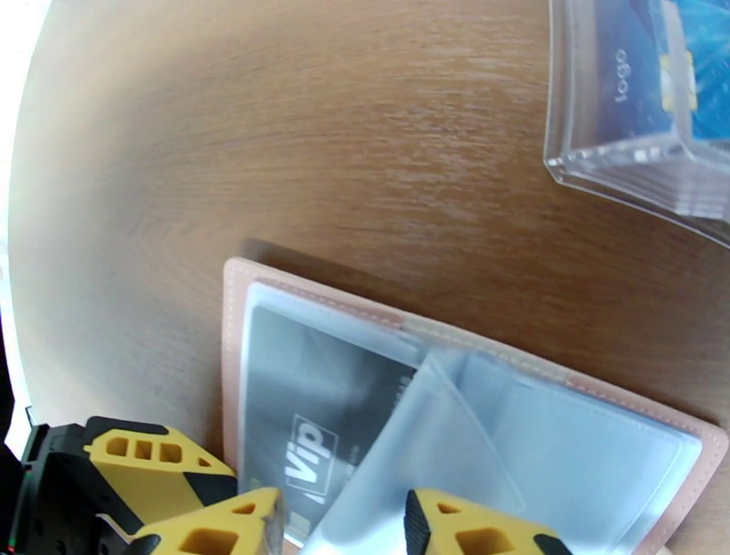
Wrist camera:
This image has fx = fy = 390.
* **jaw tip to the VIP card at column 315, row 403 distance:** 0.032 meters
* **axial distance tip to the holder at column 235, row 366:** 0.048 meters
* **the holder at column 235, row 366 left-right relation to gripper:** left
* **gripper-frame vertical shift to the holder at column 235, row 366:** up: 0.004 meters
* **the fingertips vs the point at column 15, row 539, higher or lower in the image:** higher
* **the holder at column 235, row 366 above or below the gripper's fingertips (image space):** above
